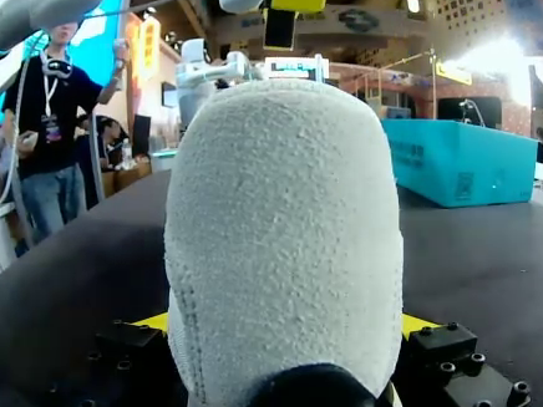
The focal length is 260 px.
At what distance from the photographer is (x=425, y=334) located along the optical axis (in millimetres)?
70

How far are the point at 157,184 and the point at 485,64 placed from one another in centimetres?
668.2

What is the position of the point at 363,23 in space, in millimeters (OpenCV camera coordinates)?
(2108, -4384, 4930)

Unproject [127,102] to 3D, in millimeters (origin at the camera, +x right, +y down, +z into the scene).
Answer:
(-2487, -1749, 3792)

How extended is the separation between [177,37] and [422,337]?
7270 mm

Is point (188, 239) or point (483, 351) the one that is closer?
point (188, 239)

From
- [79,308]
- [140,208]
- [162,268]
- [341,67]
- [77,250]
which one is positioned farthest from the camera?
[341,67]

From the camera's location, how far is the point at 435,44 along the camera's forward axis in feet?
14.981

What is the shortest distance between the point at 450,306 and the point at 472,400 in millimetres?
141

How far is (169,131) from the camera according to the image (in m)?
5.046

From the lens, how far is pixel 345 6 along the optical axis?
4.829 m

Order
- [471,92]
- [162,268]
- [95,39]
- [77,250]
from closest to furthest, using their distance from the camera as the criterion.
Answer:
1. [162,268]
2. [77,250]
3. [95,39]
4. [471,92]

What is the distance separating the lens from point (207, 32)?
5685 millimetres

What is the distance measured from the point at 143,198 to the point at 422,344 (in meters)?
0.527

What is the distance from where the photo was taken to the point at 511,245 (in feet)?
0.705

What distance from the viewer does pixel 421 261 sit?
215 mm

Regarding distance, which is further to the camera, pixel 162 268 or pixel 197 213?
pixel 162 268

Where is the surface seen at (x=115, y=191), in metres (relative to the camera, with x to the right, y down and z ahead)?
(-1.156, -0.103, 1.692)

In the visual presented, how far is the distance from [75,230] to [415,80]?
675.5cm

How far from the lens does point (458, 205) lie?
35.4cm

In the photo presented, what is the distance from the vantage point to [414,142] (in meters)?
0.432

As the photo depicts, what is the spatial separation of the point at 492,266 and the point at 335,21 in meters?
6.644
